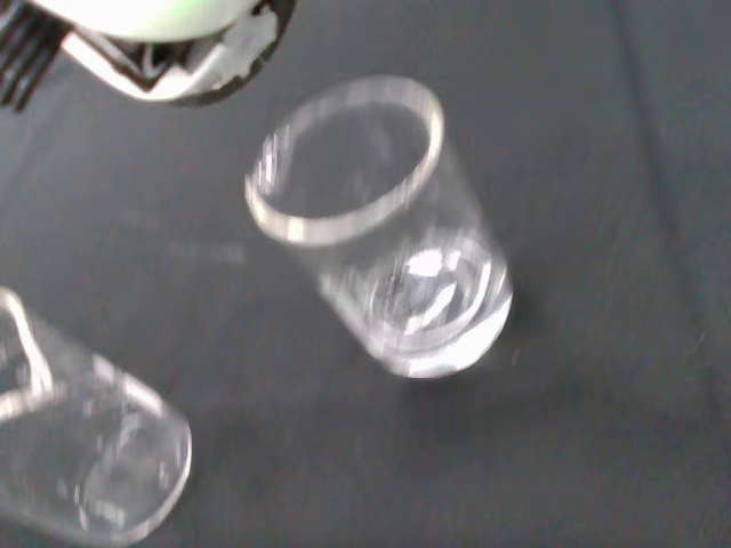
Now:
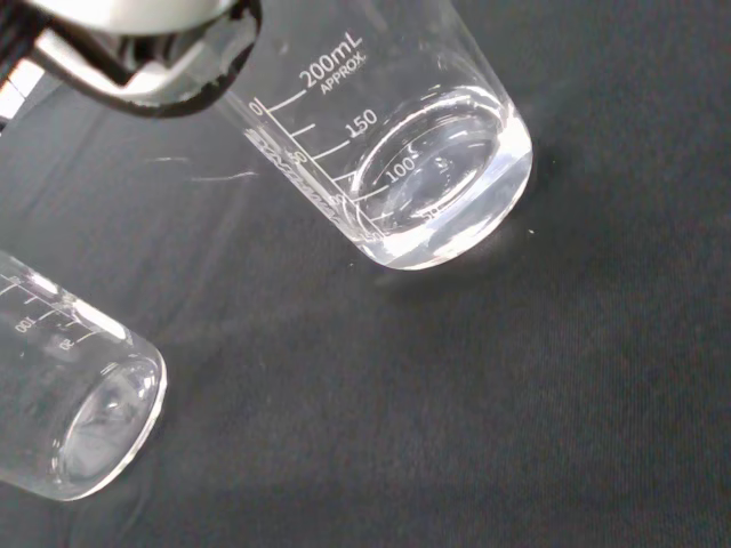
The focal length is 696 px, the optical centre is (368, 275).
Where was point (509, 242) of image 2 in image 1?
[498, 363]
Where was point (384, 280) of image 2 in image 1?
[394, 378]
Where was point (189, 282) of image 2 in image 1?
[192, 350]
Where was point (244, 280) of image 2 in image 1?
[254, 356]
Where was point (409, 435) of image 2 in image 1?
[432, 510]
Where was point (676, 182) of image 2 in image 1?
[618, 338]
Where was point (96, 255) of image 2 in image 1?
[70, 303]
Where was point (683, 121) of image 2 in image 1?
[620, 291]
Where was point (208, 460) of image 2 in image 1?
[247, 518]
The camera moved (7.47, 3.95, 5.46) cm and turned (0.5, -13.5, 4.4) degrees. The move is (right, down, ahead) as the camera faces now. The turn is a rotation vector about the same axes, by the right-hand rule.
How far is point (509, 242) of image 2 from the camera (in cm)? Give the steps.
Match in image 1: (498, 363)
Lens distortion: small
Without the rotation = (498, 363) rotated by (-0.5, 13.5, -4.4) degrees = (687, 359)
Shift in x = 687 − 509 = 178 px
Pixels from centre = 687 − 368 = 319 px
Depth = (focal length × move right − pixels from centre × move ahead) / shift = (696 × 7.47 − 319 × 5.46) / 178 = (5199.12 − 1741.74) / 178 = 3457.38 / 178 = 19.4 cm
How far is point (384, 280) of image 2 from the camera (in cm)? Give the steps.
Match in image 1: (394, 378)
Lens distortion: small
Without the rotation = (394, 378) rotated by (-0.5, 13.5, -4.4) degrees = (571, 380)
Shift in x = 571 − 384 = 187 px
Pixels from centre = 571 − 368 = 203 px
Depth = (focal length × move right − pixels from centre × move ahead) / shift = (696 × 7.47 − 203 × 5.46) / 187 = (5199.12 − 1108.38) / 187 = 4090.74 / 187 = 21.9 cm
